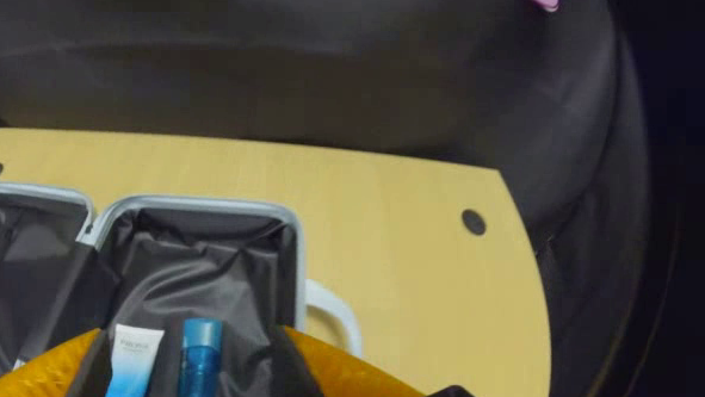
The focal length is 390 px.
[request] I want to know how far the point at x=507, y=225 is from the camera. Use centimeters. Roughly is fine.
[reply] approximately 61 cm
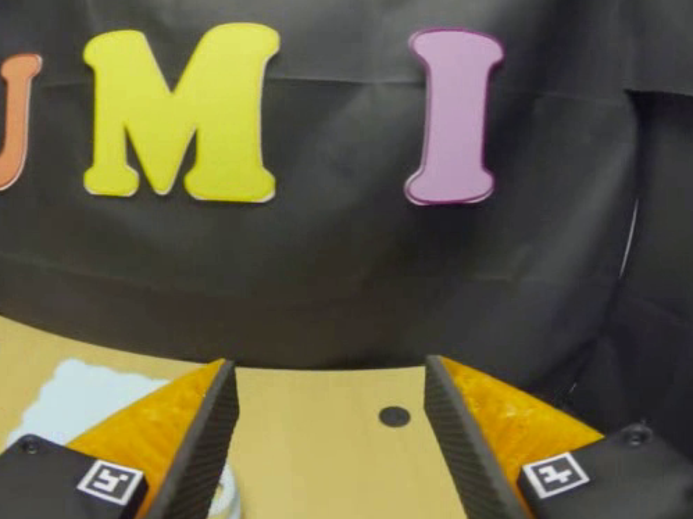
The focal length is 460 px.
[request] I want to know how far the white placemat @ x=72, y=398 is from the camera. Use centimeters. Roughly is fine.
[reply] approximately 67 cm
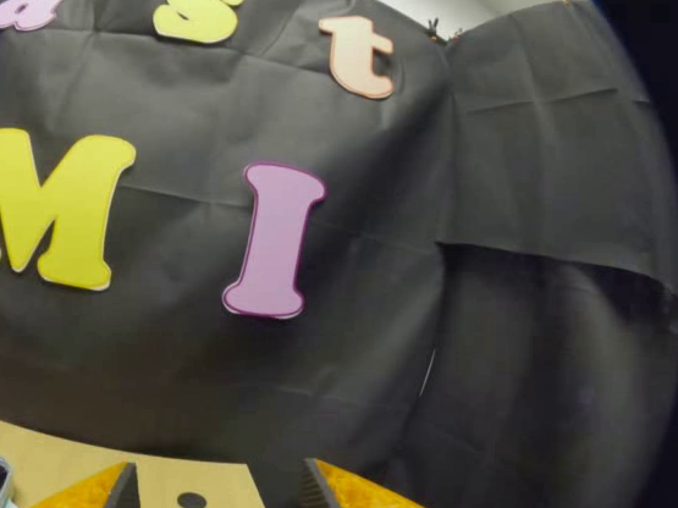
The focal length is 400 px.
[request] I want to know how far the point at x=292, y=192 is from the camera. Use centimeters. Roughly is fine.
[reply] approximately 78 cm
